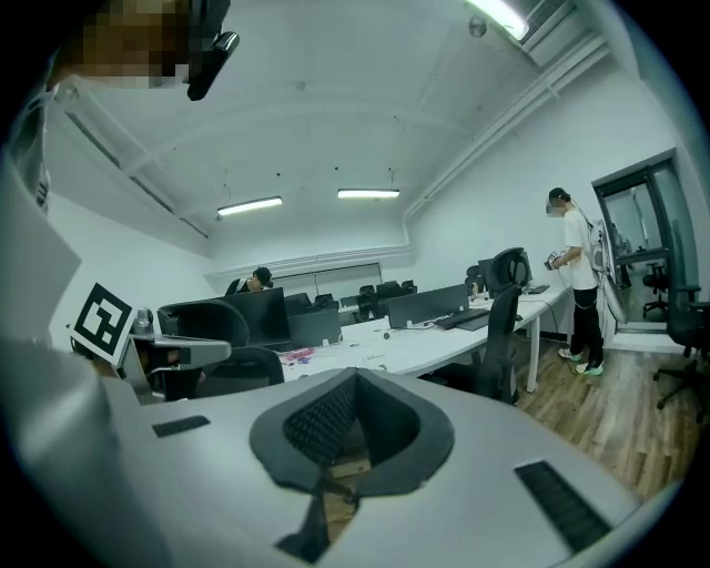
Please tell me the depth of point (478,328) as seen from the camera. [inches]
34.1 inches

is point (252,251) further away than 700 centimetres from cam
No

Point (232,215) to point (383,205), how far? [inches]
150.4 inches

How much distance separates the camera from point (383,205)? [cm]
412.9 centimetres

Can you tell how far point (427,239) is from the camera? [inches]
147.5 inches

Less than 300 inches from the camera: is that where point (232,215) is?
Yes

